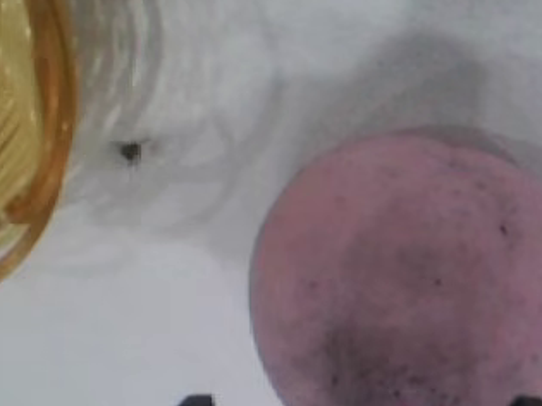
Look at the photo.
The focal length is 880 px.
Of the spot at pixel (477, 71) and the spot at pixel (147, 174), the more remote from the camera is the spot at pixel (147, 174).
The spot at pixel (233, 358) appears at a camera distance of 202mm.
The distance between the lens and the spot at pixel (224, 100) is 181mm.
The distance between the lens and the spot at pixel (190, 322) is 201mm.
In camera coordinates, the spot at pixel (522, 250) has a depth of 141mm.
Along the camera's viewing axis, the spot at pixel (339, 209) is 149mm out.
